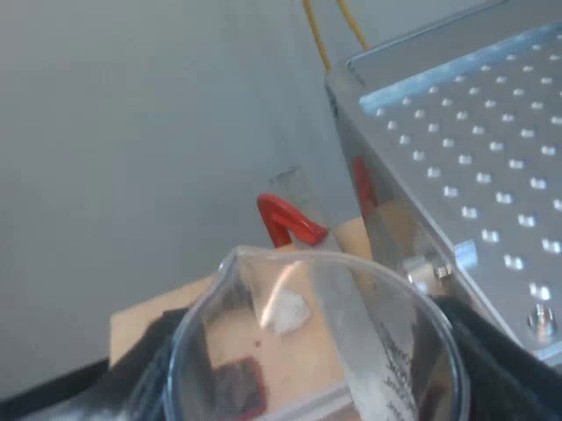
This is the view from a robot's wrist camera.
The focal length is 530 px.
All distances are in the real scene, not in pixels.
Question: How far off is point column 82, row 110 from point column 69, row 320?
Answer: About 59.5 cm.

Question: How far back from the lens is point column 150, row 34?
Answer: The depth is 96.9 cm.

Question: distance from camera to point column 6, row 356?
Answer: Roughly 139.1 cm.

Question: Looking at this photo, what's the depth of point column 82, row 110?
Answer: 103.0 cm, roughly.

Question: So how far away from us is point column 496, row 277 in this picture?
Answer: I'd say 22.9 cm.

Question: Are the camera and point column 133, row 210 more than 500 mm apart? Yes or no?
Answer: Yes

